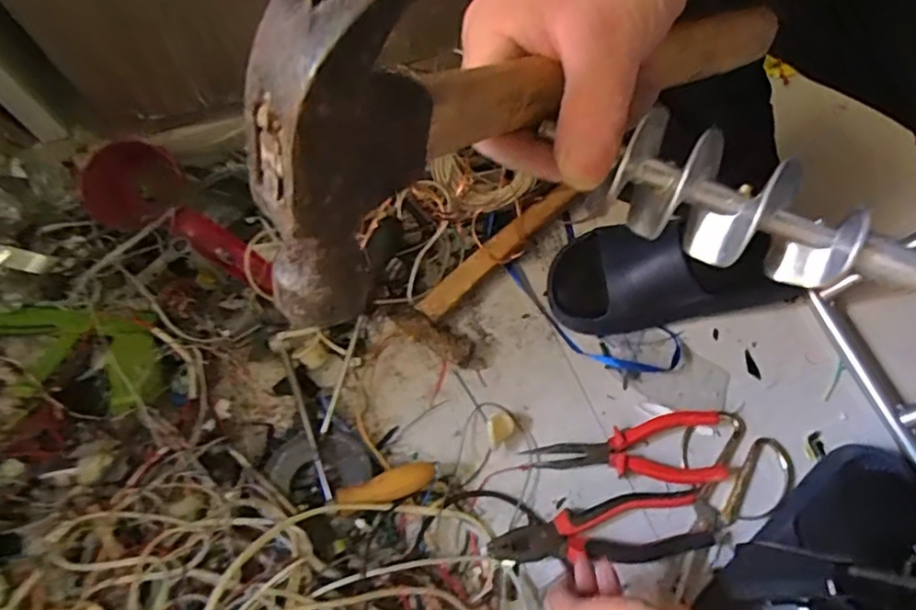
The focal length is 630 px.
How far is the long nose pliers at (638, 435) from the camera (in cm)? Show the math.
Edges: (517, 467), (729, 466)
True size parallel to the image plane ~ 19.9 cm
Apparent size = sqrt((729 - 517)**2 + (467 - 466)**2) = 212 px
Depth = focal length * true size / apparent size = 630 * 19.9 / 212 = 59.1 cm
